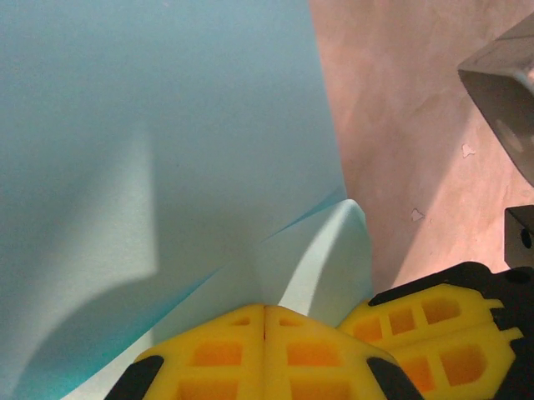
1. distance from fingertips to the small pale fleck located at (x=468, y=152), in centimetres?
Approx. 14.1 centimetres
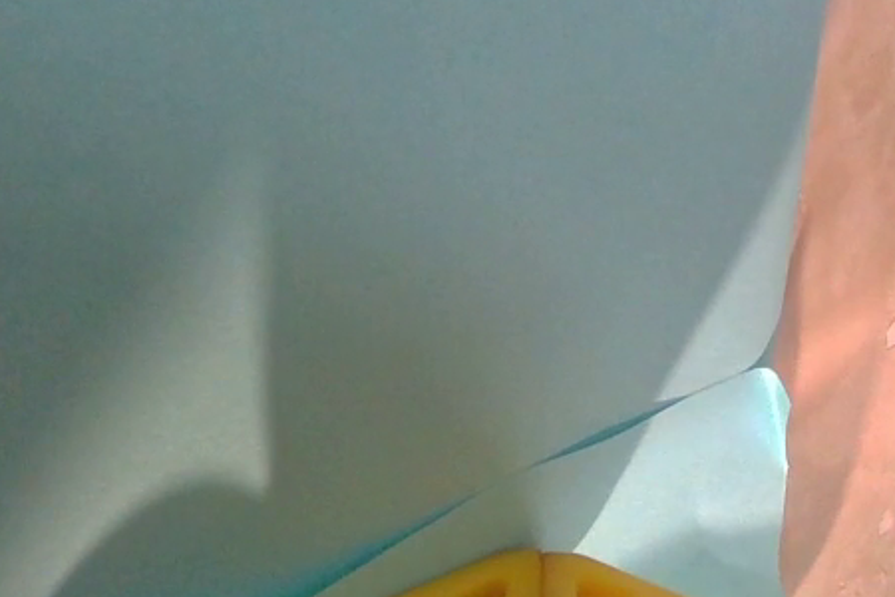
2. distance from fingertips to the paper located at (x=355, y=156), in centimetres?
Approx. 5.8 centimetres
